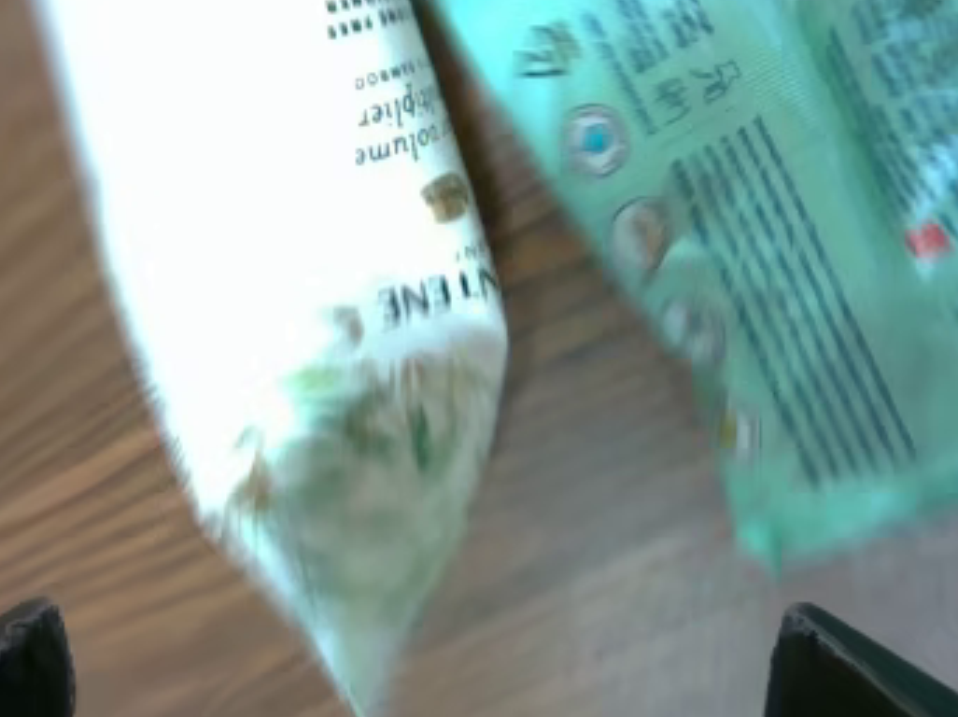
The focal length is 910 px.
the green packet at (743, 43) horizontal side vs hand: right
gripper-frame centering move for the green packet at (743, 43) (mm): 51 right, 52 up
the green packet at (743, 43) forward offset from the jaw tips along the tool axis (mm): 75
